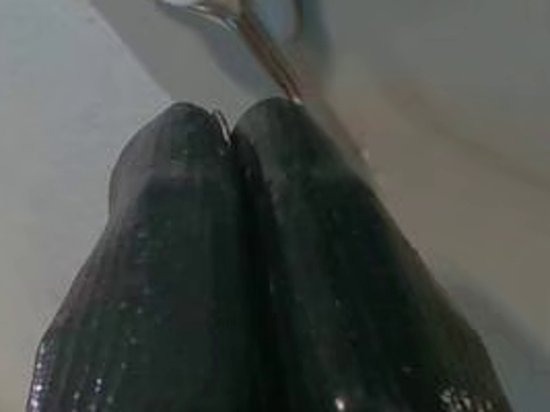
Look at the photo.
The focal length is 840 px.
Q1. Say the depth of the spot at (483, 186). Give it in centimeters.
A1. approximately 11.7 centimetres

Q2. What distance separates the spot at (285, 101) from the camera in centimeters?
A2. approximately 9.6 centimetres

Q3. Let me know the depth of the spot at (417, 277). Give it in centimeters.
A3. approximately 7.0 centimetres

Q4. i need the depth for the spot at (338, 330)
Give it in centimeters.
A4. approximately 6.4 centimetres

